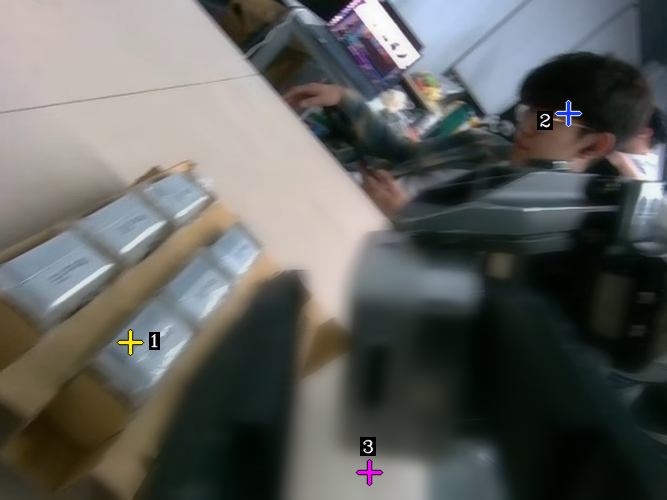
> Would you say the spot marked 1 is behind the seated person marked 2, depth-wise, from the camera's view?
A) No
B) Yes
A
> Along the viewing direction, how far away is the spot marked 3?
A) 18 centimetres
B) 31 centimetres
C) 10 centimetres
B
